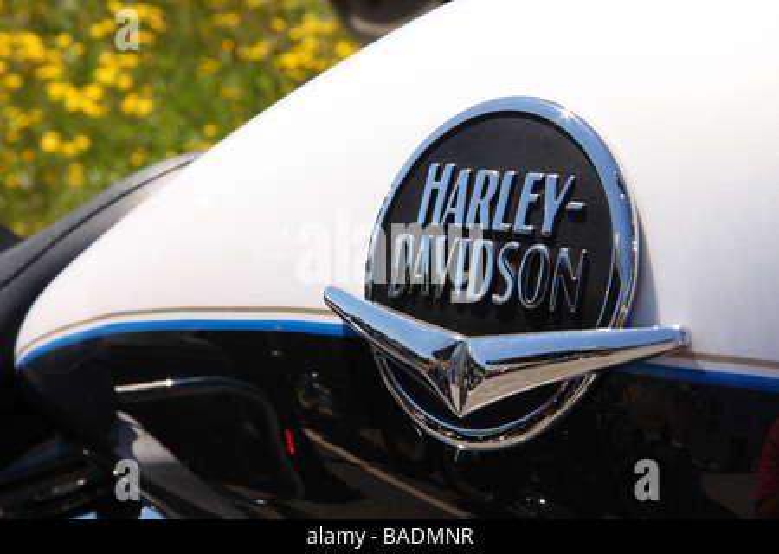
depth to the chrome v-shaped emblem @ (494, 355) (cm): 50.1
